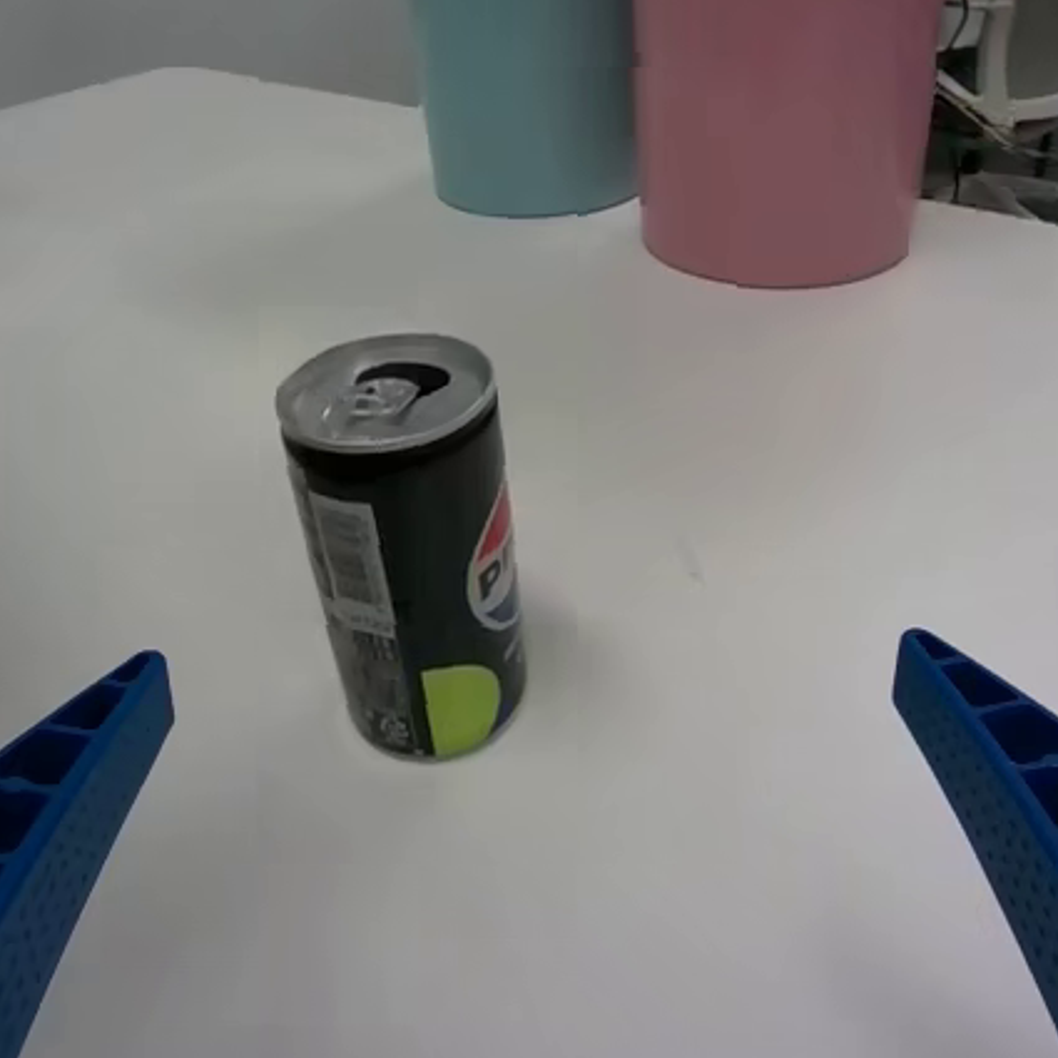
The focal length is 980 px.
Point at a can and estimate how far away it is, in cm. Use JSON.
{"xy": [404, 548], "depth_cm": 22.7}
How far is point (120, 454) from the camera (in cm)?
40.9
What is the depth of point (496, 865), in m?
0.236
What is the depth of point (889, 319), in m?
0.464
